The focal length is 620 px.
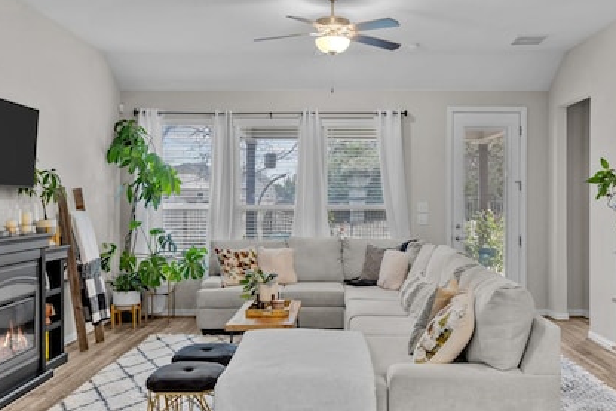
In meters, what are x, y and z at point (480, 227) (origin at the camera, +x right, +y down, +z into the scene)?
(1.93, 0.25, 6.85)

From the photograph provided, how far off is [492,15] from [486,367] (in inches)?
124

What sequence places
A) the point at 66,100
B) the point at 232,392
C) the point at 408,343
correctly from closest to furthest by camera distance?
the point at 232,392
the point at 408,343
the point at 66,100

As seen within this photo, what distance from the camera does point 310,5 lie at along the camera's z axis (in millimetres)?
4686

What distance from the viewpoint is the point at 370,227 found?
22.8 ft

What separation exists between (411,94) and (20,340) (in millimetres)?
4563

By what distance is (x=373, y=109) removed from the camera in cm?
689

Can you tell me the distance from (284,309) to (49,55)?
2.90 metres

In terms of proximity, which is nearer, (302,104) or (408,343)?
(408,343)

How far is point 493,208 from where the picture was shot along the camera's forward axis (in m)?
6.84

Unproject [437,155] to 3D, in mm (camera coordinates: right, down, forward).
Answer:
(1446, -565, 6848)

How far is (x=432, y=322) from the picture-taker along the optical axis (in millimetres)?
3155

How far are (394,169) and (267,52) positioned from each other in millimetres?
1860

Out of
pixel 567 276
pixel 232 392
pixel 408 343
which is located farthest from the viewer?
pixel 567 276

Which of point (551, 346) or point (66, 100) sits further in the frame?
point (66, 100)

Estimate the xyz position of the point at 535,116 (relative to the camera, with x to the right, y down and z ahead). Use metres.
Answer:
(2.53, -0.99, 6.77)

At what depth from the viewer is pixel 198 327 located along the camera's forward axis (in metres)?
6.19

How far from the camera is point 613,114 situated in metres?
5.12

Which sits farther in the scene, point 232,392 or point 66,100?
point 66,100

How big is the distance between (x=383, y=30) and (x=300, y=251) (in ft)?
7.88

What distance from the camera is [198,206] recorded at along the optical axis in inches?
278

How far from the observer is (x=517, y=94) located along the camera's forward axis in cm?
678

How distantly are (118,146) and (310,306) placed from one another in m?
2.60
